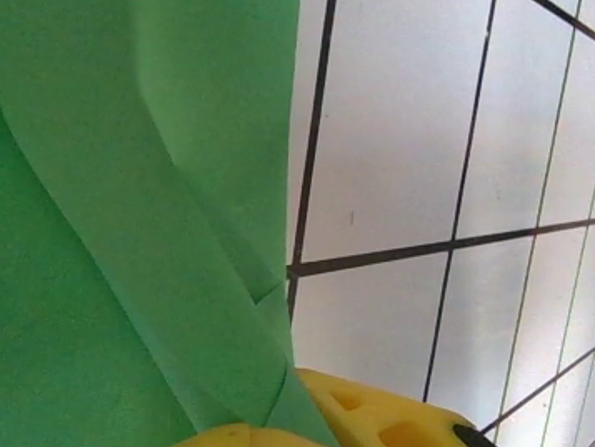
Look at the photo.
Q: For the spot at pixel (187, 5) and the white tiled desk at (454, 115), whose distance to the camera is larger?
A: white tiled desk at (454, 115)
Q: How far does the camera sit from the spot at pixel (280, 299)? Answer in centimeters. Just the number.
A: 16.4
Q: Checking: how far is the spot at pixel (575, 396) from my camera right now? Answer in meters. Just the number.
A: 0.496
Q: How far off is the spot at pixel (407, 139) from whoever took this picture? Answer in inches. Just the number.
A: 8.3
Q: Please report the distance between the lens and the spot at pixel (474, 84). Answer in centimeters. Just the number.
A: 24.4
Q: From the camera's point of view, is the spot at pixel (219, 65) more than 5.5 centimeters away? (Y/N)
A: Y
